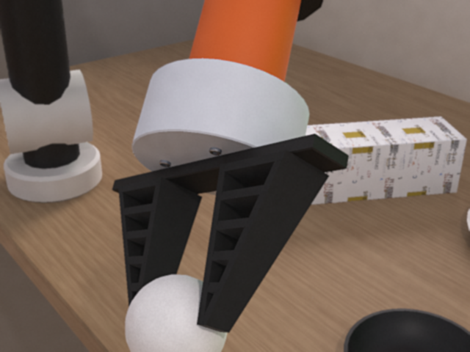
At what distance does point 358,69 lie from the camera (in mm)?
1167

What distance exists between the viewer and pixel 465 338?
51.7 centimetres

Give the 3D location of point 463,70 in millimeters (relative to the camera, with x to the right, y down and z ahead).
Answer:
(379, -175, 1057)

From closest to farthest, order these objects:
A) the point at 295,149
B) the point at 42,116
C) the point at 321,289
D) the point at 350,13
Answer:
the point at 295,149 < the point at 321,289 < the point at 42,116 < the point at 350,13

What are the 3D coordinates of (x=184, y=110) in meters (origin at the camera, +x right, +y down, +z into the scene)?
(-0.019, -0.025, 0.244)

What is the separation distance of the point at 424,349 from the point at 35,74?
1.566 ft

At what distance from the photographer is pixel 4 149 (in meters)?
0.873

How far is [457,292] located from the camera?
0.600 m

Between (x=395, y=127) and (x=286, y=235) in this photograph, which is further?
(x=395, y=127)

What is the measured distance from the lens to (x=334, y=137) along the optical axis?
0.736m

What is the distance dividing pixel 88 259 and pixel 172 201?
0.395 meters

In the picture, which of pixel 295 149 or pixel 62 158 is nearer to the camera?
pixel 295 149

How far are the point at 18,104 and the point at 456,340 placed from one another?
0.504m

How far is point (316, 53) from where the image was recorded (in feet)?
4.098

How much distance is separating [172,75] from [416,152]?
529 mm

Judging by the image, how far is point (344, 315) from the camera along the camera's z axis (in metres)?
0.572

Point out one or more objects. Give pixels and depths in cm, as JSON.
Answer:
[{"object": "box", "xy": [392, 159], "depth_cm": 73.0}]

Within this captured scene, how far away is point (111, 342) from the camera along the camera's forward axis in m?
0.542
